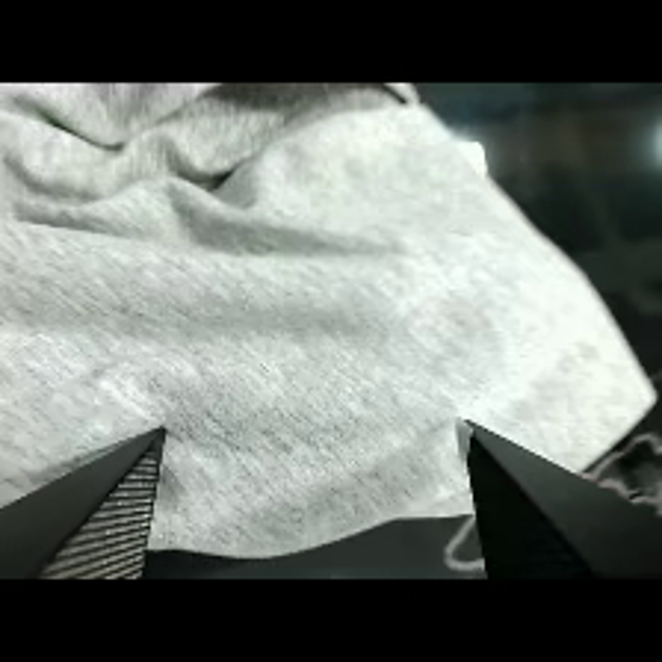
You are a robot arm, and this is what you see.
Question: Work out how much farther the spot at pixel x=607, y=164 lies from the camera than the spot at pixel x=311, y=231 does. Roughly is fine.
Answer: 10 centimeters

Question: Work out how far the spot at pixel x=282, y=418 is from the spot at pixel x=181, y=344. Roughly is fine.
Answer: 3 centimeters

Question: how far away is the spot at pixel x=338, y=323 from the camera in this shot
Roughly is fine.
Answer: 20 centimeters

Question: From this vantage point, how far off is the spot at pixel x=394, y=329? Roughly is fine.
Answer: 20 centimeters

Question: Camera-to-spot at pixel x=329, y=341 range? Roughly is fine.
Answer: 20 centimeters

